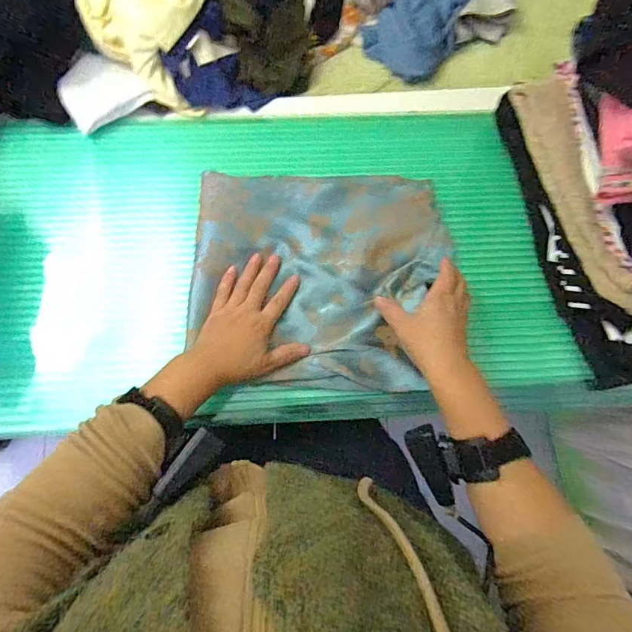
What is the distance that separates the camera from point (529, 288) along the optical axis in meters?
0.543

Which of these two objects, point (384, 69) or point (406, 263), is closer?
point (406, 263)

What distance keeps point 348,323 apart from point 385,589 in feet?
0.987

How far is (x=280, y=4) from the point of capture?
55.9 cm

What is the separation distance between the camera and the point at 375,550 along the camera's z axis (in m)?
0.265

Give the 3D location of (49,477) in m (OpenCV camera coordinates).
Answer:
(-0.207, 0.124, 0.338)

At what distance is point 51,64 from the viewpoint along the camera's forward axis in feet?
1.828

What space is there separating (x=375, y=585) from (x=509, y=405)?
0.395 meters

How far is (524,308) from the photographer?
21.47 inches

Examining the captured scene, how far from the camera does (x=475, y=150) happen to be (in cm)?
57.1

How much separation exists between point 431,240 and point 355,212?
0.102m

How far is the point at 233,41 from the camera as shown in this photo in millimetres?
563

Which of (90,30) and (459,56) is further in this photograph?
(459,56)

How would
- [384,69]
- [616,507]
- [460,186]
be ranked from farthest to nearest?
1. [616,507]
2. [384,69]
3. [460,186]

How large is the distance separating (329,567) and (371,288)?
32.8 centimetres

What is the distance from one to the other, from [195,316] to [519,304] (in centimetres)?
40.5

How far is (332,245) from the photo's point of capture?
0.526 m

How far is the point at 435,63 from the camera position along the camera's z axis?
633 millimetres

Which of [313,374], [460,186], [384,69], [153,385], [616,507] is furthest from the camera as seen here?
[616,507]

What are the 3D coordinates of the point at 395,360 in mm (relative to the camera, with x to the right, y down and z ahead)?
(92, 49, 496)

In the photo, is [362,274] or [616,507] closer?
[362,274]

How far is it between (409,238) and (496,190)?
0.151m

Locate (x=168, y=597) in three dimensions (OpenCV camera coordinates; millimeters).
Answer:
(-72, 135, 217)
